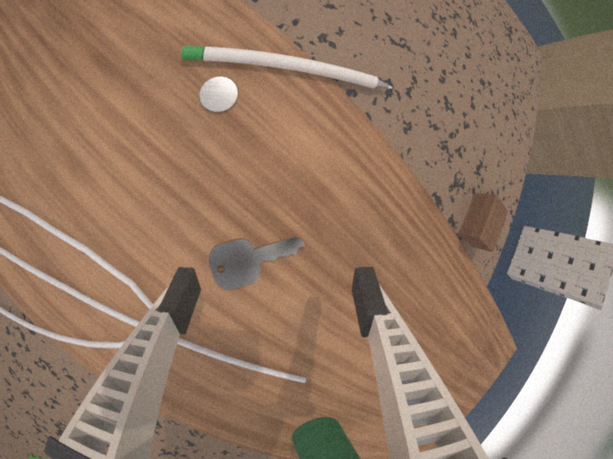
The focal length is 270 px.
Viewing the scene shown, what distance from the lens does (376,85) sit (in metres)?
0.130

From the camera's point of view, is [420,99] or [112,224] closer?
[112,224]

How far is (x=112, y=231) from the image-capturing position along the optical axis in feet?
0.350

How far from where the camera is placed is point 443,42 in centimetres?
14.8

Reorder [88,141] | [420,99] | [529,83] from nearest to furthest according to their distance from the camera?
[88,141] → [420,99] → [529,83]

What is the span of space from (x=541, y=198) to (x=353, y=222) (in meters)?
2.686

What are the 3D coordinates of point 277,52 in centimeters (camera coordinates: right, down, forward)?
(-1.5, -9.2, 11.7)

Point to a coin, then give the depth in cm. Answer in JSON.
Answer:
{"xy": [218, 94], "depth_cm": 11.1}

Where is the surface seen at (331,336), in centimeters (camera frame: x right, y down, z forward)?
(1.5, 6.4, 15.2)

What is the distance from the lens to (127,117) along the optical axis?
101mm

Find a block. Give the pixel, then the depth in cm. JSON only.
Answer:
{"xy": [484, 222], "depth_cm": 15.6}

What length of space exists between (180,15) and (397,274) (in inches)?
7.74

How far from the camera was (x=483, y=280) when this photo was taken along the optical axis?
0.192m

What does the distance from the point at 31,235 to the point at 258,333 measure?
0.468 feet

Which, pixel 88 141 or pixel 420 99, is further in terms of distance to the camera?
pixel 420 99

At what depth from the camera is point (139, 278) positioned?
0.114m

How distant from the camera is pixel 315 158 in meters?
0.132

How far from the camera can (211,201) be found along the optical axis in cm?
12.0

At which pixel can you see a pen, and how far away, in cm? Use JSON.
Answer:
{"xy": [280, 64], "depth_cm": 11.3}

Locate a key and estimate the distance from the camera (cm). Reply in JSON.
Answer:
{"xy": [246, 259], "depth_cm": 12.6}

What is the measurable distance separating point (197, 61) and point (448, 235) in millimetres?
187
